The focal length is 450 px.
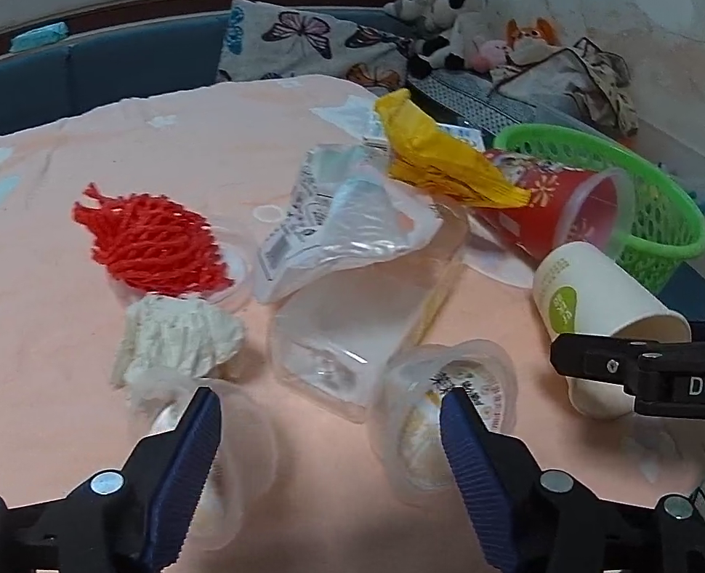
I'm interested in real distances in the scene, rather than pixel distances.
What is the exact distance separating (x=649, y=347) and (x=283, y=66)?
49.49 inches

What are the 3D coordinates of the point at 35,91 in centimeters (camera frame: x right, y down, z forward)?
(-92.3, -57.6, 98.1)

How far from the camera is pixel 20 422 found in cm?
17.2

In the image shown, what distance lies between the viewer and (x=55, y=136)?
1.481ft

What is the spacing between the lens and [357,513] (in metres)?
0.163

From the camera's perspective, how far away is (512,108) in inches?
42.33

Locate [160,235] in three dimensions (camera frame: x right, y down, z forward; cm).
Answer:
(-10.0, -2.6, 21.8)

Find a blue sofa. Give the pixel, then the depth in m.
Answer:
(38,80), 0.971 m

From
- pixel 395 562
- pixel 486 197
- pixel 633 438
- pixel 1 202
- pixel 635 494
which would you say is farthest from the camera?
pixel 1 202

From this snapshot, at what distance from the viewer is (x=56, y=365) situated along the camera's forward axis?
20.2 centimetres

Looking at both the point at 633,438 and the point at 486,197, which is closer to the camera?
the point at 633,438

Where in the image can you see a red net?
(155, 247)

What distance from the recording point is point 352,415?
198mm

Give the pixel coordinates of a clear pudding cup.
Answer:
(220, 465)

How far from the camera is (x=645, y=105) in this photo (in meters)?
0.888

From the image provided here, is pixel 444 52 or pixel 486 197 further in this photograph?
pixel 444 52

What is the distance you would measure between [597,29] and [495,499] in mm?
1297

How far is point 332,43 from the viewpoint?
120.4cm

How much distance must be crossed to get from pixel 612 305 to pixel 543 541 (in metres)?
0.147

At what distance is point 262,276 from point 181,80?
121.9cm
